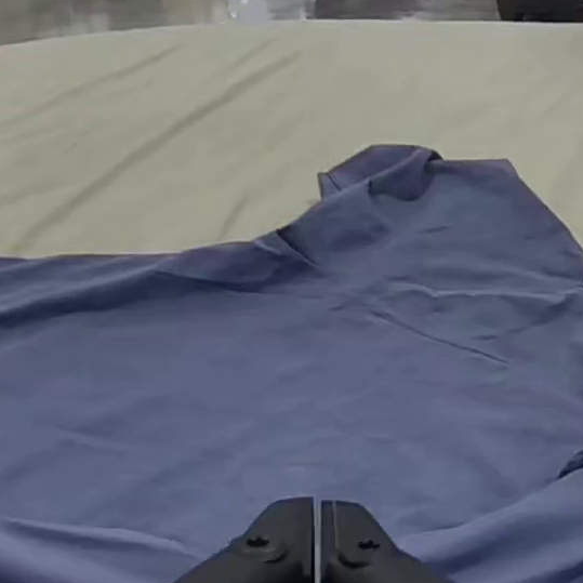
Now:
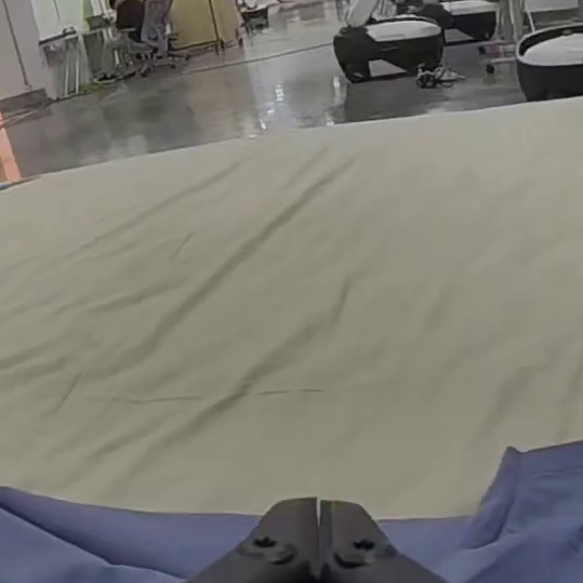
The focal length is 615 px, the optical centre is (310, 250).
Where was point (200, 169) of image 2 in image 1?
[128, 54]
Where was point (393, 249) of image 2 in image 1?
[306, 164]
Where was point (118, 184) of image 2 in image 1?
[40, 64]
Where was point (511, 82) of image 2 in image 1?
[488, 0]
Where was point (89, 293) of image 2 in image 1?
out of view
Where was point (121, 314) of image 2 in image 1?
out of view
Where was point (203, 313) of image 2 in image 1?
[81, 218]
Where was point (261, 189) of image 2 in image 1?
[184, 81]
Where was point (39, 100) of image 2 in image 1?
out of view
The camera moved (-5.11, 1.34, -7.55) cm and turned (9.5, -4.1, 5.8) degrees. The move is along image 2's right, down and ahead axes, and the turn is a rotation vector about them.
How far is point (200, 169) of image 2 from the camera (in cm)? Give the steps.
In image 1: (128, 54)
Lens distortion: too large to triangulate
Depth ≈ 103.9 cm
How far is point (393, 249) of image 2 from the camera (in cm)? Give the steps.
In image 1: (306, 164)
Lens distortion: small
With the camera's turn undone = (306, 164) rotated by (-9.5, 4.1, -5.8) degrees = (346, 265)
Shift in x = 346 - 393 = -47 px
Pixels from centre = 346 - 310 = 36 px
Depth = (focal length · move right - pixels from centre · move ahead) / shift = (615 · (-5.11) - 36 · (-7.55)) / (-47) = (-3142.65 - (-271.8)) / (-47) = -2870.85 / (-47) = 61.1 cm
